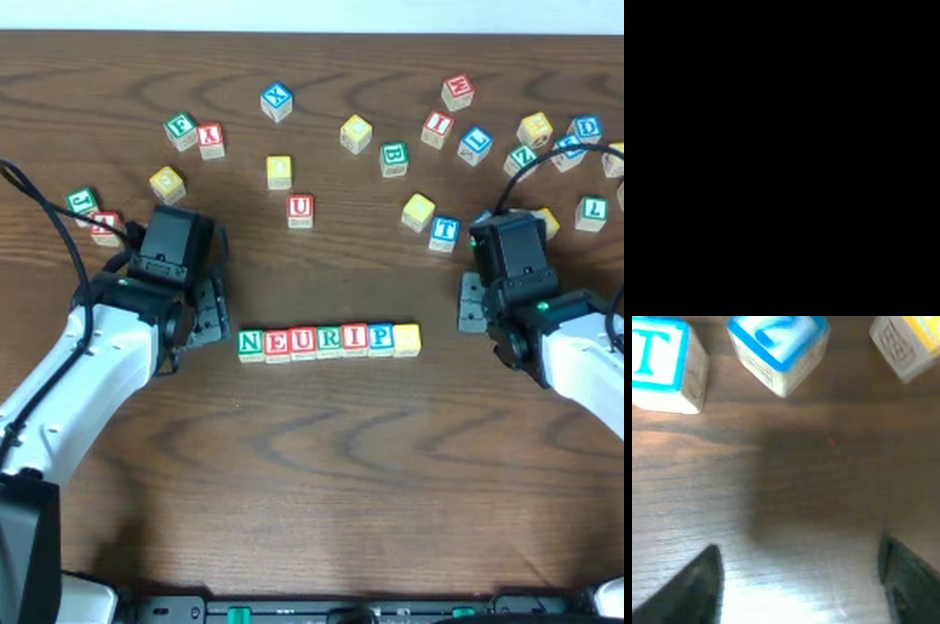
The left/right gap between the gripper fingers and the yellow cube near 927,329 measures 54 mm right.
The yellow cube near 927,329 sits 117 mm from the camera.
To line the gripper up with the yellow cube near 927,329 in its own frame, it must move 71 mm up.
